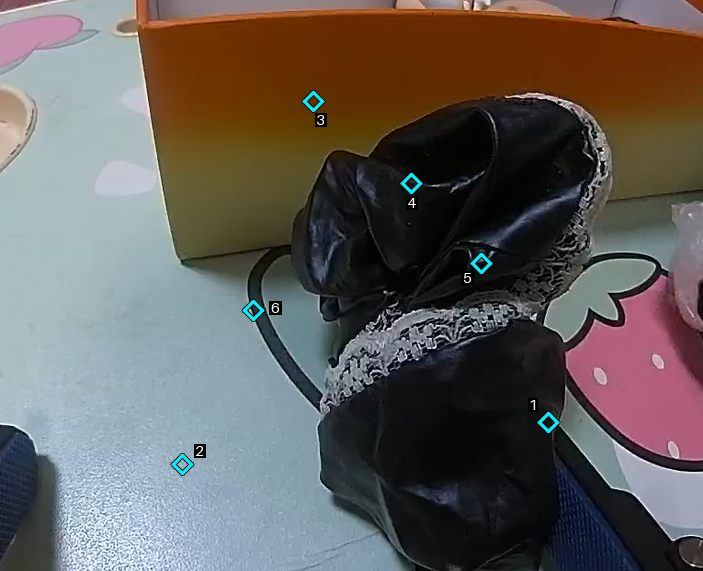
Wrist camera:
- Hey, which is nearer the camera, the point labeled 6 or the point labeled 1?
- The point labeled 1
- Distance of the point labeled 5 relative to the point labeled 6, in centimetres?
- 6.7 cm
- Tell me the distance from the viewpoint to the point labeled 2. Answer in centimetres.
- 10.9 cm
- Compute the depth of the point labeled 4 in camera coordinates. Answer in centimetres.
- 8.8 cm
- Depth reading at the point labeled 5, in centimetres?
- 8.6 cm
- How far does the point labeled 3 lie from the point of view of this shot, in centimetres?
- 11.7 cm
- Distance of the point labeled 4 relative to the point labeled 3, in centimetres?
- 4.1 cm
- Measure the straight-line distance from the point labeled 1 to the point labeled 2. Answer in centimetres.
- 7.2 cm
